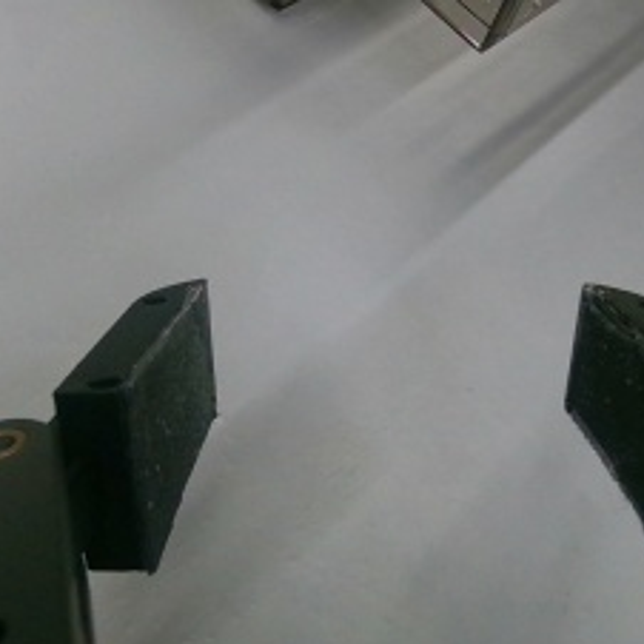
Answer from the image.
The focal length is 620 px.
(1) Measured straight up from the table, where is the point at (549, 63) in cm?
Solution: 0.0
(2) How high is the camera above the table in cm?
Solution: 13.1
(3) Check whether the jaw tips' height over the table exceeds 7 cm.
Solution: No.
